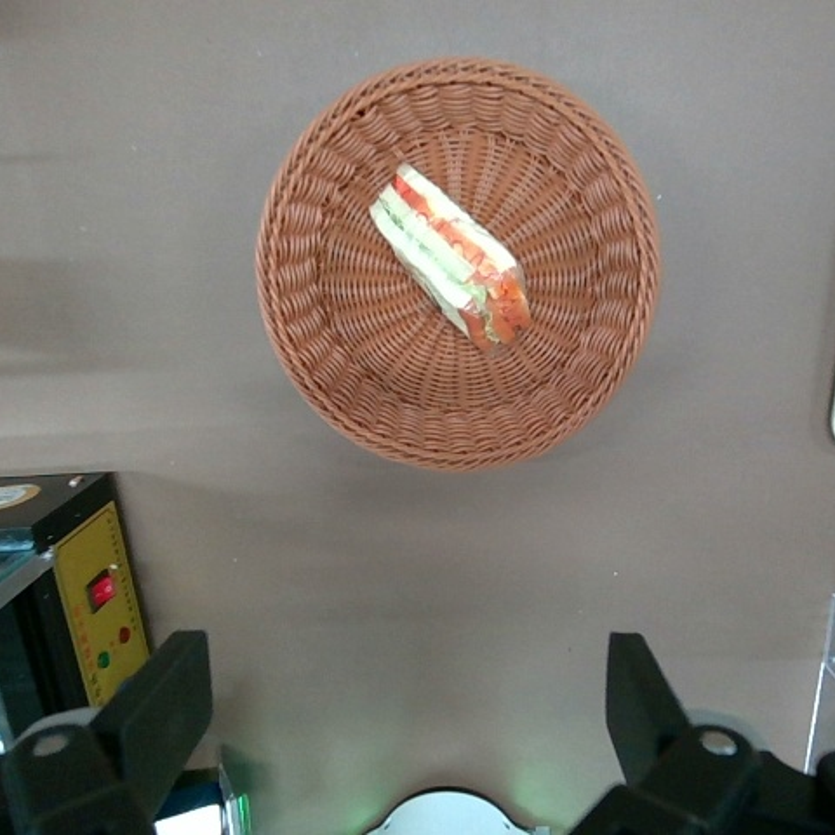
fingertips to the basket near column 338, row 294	0.415 m
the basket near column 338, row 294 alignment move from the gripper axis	left by 0.086 m / up by 0.093 m
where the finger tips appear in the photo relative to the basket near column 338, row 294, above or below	below
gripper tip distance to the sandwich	0.314 m
